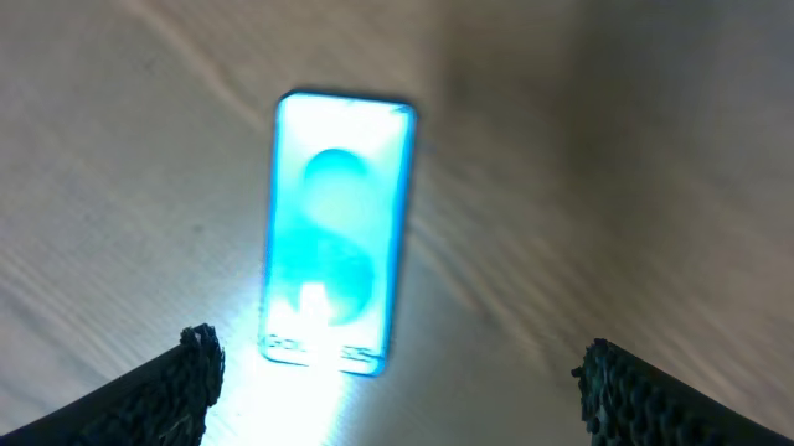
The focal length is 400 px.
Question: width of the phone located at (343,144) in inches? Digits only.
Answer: 3.0

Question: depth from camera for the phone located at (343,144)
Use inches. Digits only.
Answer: 8.8

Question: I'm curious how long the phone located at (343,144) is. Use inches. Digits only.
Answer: 6.2

